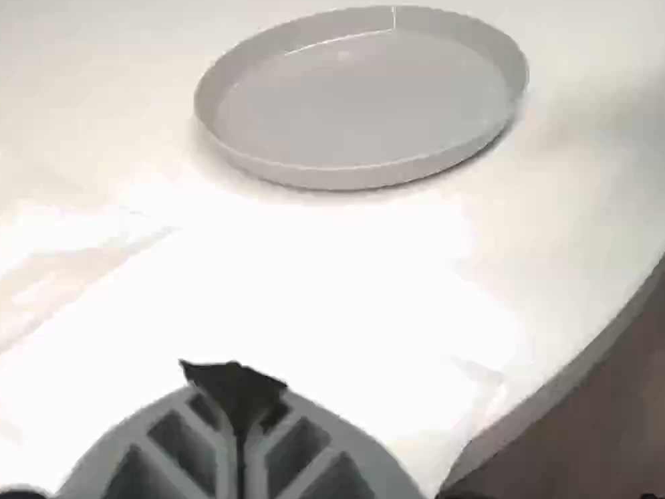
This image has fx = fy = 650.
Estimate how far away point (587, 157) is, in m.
0.301
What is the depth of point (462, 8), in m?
0.453
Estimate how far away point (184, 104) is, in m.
0.414
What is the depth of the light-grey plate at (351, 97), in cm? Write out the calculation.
Real size ~ 18.2 cm
Edge pixels: (197, 116), (527, 79)
Size in the image = sqrt((527 - 197)**2 + (116 - 79)**2) = 332 px
Depth = focal length * real size / size in the image = 650 * 18.2 / 332 = 35.6 cm
